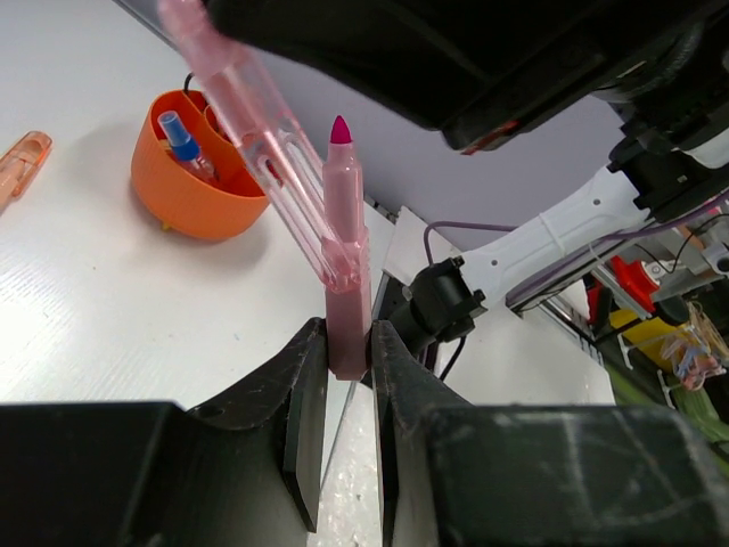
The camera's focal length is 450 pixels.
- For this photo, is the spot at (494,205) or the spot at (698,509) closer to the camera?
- The spot at (698,509) is closer to the camera.
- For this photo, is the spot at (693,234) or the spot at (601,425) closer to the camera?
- The spot at (601,425) is closer to the camera.
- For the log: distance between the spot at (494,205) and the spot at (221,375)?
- I get 55.8 cm.
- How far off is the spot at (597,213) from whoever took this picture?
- Its depth is about 45.0 cm.
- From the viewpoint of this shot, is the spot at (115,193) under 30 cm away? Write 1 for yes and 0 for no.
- 0
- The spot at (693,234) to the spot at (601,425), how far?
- 89.1 cm or so.
